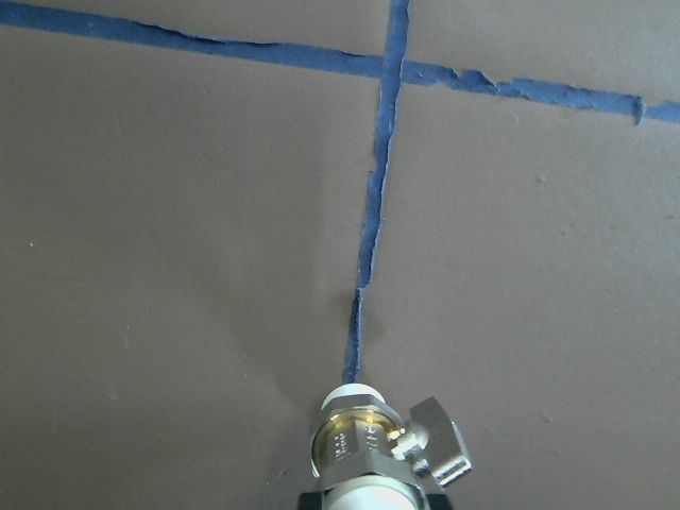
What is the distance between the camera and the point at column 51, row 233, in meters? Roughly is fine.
It's 0.23 m away.
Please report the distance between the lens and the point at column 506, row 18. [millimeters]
Approximately 232 mm.
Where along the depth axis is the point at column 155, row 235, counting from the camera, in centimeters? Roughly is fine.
That's 23 cm.
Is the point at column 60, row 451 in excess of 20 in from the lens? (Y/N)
N
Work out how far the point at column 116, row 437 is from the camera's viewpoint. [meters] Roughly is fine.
Looks like 0.24 m.
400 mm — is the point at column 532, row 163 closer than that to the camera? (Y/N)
Y
